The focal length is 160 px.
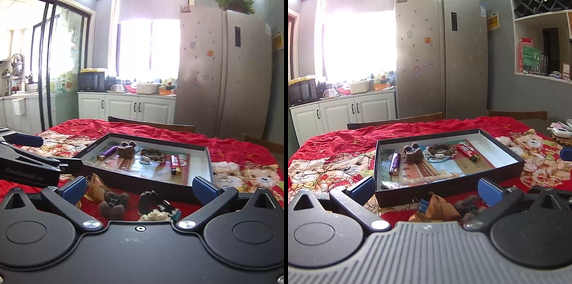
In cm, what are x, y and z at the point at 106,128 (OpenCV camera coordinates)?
(-14.9, -5.7, 67.8)

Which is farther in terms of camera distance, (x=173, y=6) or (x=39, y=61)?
(x=173, y=6)

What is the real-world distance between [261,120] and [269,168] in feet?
3.709

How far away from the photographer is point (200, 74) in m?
1.274

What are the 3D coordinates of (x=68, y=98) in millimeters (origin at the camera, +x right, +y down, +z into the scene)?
(-1058, -613, 2103)

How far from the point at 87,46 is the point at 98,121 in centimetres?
209.1

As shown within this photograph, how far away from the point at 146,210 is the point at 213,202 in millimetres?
218

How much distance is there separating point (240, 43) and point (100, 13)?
2.135 metres

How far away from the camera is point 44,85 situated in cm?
166.1

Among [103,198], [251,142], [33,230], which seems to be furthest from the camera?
[251,142]

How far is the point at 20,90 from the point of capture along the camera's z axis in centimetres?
280.9

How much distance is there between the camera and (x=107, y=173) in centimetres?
32.2

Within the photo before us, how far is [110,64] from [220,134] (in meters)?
1.825

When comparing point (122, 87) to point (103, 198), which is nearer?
point (103, 198)

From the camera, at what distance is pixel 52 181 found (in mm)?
124

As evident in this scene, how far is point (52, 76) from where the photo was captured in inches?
70.01

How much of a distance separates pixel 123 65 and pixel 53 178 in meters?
2.466

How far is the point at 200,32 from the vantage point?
112.8 centimetres

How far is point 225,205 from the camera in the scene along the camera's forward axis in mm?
68

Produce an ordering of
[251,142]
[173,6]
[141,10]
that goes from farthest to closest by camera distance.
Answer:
[141,10]
[173,6]
[251,142]

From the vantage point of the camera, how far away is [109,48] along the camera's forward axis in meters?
2.121

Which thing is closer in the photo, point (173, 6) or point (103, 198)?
point (103, 198)

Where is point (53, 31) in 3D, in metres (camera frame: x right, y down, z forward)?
(-1.079, -1.335, 1.415)
